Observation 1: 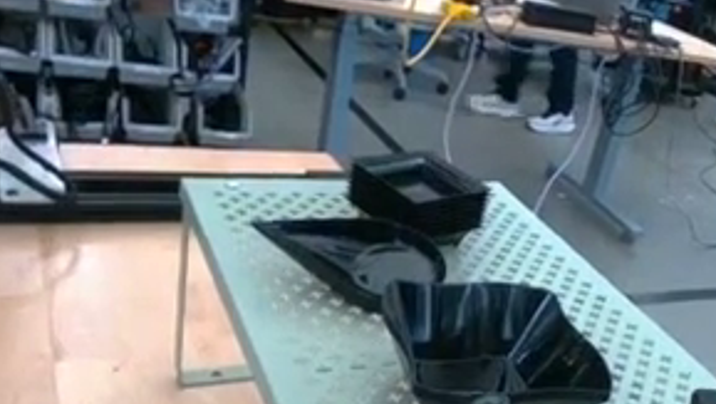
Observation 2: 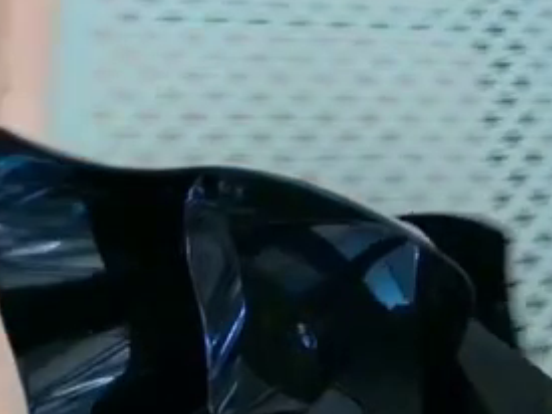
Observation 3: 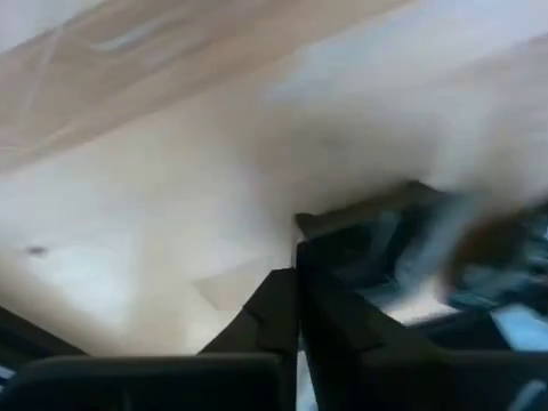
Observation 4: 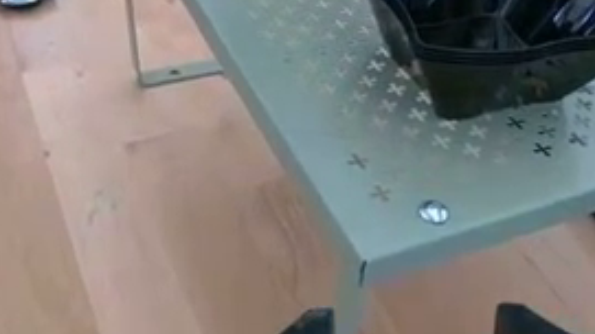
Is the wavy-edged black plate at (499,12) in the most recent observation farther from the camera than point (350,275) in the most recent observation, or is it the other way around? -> The wavy-edged black plate at (499,12) in the most recent observation.
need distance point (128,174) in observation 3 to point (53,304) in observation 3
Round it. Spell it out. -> Nine centimetres.
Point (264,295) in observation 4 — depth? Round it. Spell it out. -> Thirty-eight centimetres.
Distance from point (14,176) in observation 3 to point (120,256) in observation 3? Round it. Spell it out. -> Five centimetres.
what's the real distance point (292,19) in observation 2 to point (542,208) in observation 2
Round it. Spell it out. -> Twelve centimetres.
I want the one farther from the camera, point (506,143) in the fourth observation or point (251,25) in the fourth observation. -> Point (251,25) in the fourth observation.
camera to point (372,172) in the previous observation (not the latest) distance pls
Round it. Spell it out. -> Twelve centimetres.
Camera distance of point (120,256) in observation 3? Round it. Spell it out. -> Fourteen centimetres.
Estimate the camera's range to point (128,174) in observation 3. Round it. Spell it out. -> Eleven centimetres.
